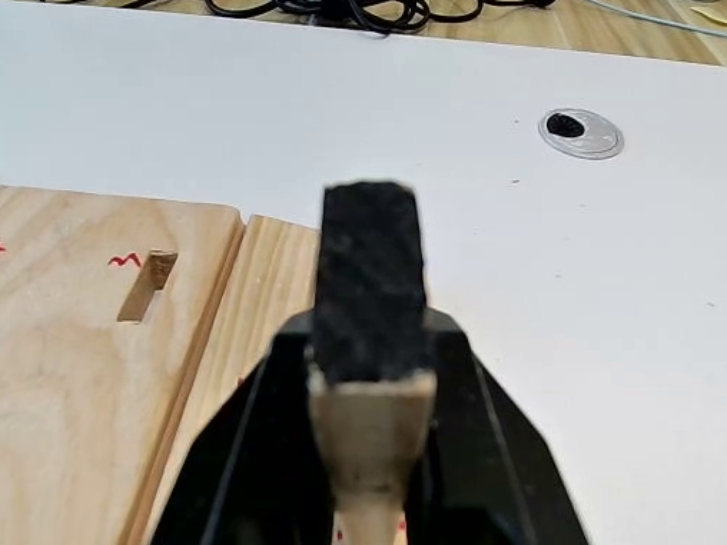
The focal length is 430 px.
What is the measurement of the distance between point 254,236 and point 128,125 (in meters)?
0.16

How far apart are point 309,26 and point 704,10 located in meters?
0.43

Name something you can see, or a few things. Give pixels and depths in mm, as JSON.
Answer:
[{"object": "round grommet", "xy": [581, 133], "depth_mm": 305}]

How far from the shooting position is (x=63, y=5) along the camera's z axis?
38.9 cm

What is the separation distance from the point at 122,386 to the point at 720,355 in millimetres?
256

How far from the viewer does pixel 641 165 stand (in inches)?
11.27

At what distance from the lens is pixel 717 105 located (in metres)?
0.34

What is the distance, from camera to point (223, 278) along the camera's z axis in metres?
0.18

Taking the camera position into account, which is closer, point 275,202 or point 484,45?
point 275,202

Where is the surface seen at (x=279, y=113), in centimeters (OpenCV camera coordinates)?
(-5.8, -10.9, 30.4)

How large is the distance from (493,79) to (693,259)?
0.649 feet

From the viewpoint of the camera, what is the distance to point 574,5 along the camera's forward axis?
1.521 ft

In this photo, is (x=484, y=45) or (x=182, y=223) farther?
(x=484, y=45)

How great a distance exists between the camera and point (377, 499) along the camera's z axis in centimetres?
7.1

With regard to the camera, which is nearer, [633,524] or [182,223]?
[633,524]

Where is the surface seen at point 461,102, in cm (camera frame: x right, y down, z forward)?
(7.2, -12.5, 32.3)

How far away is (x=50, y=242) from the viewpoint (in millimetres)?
187

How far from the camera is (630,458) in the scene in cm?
17.0
